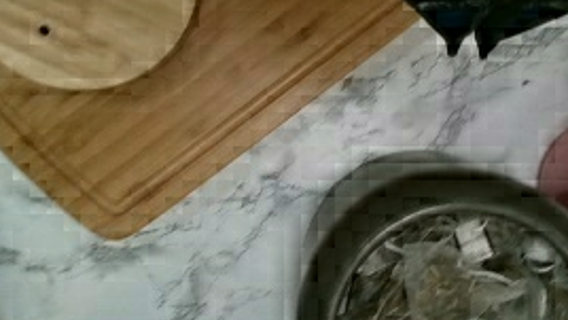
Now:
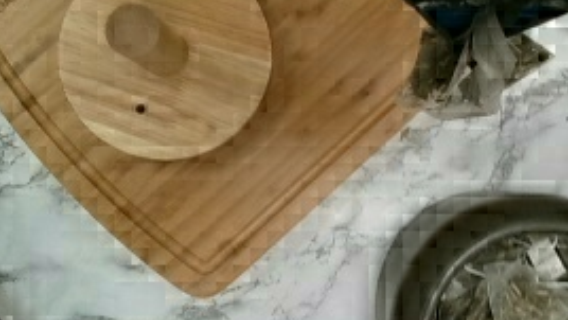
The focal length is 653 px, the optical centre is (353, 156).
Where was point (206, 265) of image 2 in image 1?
[117, 206]
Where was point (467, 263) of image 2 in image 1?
[389, 238]
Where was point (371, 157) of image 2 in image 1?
[307, 106]
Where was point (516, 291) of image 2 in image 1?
[435, 274]
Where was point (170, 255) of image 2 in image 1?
[77, 191]
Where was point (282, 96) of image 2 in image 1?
[214, 27]
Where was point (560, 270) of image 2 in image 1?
[486, 253]
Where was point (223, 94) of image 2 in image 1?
[143, 20]
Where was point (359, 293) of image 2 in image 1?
[284, 247]
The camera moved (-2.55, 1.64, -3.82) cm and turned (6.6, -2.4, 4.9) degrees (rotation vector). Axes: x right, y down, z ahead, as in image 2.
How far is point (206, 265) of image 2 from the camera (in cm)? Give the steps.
Match in image 1: (117, 206)
Lens distortion: small
With the camera's turn undone = (117, 206) rotated by (-6.6, 2.4, -4.9) degrees = (152, 300)
Shift in x = 152 - 206 = -54 px
Pixels from centre = 152 - 353 = -201 px
Depth = (focal length · move right - pixels from centre · move ahead) / shift = (653 · (-2.55) - (-201) · (-3.82)) / (-54) = (-1665.15 - 767.82) / (-54) = -2432.97 / (-54) = 45.1 cm
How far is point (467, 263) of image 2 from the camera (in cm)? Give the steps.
Match in image 1: (389, 238)
Lens distortion: small
With the camera's turn undone = (389, 238) rotated by (-6.6, 2.4, -4.9) degrees = (428, 312)
Shift in y = 312 - 263 = 49 px
Pixels from centre = 312 - 156 = 156 px
Depth = (focal length · move down - pixels from centre · move ahead) / shift = (653 · 1.64 - 156 · (-3.82)) / 49 = (1070.92 - (-595.92)) / 49 = 1666.84 / 49 = 34.0 cm
